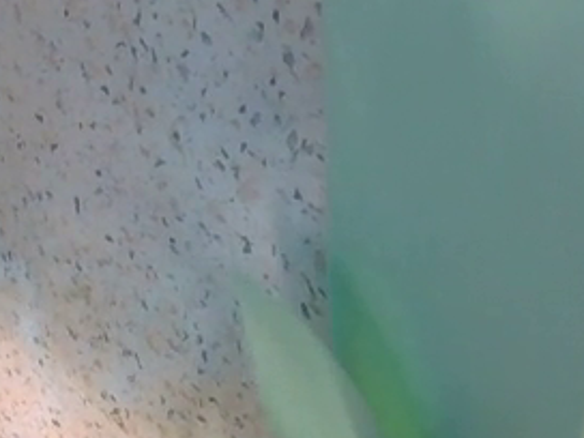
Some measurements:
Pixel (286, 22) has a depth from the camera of 13.6 centimetres.
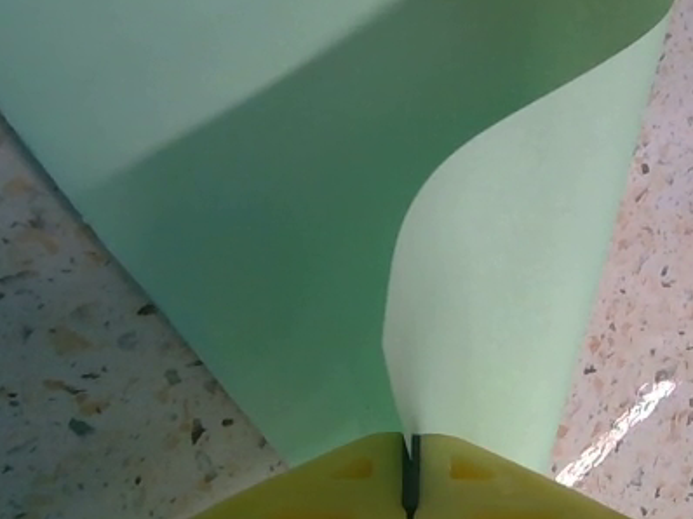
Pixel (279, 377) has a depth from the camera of 10.4 centimetres.
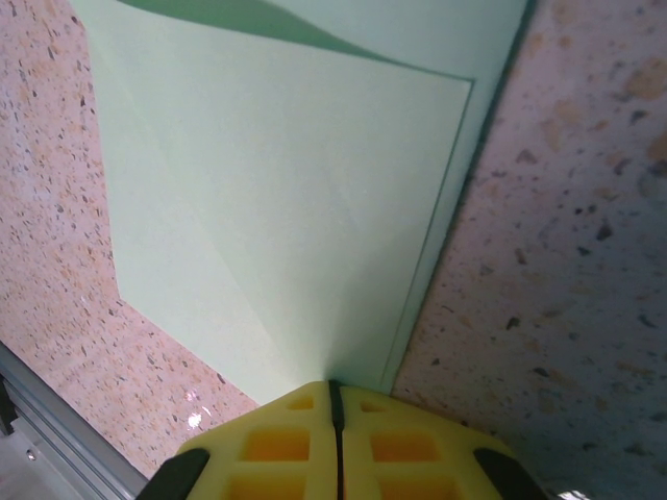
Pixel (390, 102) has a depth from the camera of 6.0 centimetres.
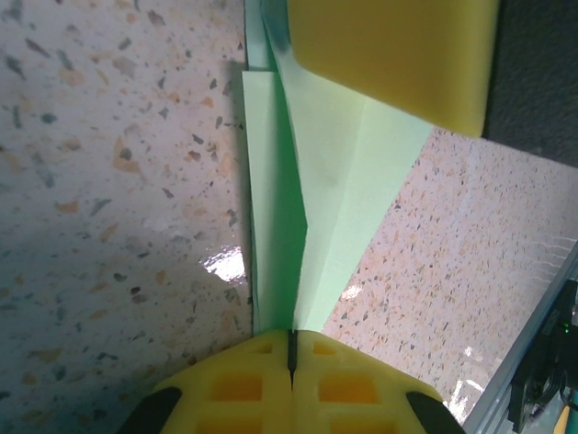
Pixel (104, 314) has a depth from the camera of 6.3 centimetres.
